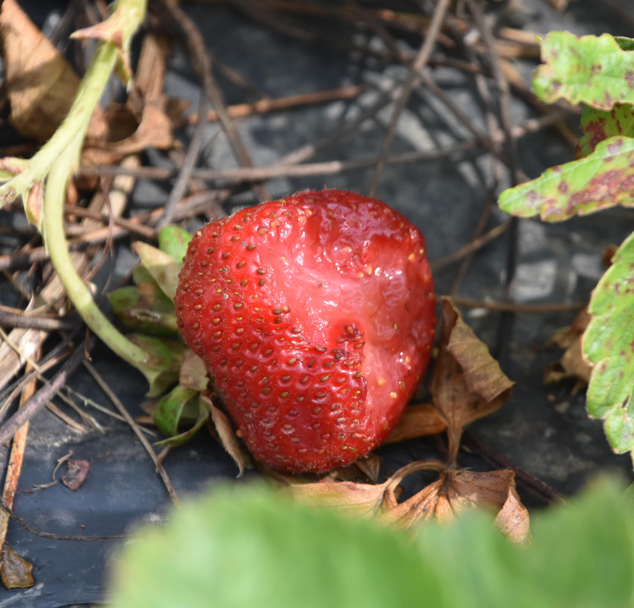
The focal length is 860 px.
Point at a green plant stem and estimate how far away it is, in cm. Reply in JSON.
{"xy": [67, 264], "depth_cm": 10.6}
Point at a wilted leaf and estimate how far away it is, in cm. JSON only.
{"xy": [464, 377], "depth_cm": 10.6}
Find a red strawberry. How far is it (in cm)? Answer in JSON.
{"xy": [310, 323], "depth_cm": 9.7}
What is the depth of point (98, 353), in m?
0.112
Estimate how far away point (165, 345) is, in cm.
10.8
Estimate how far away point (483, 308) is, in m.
0.121
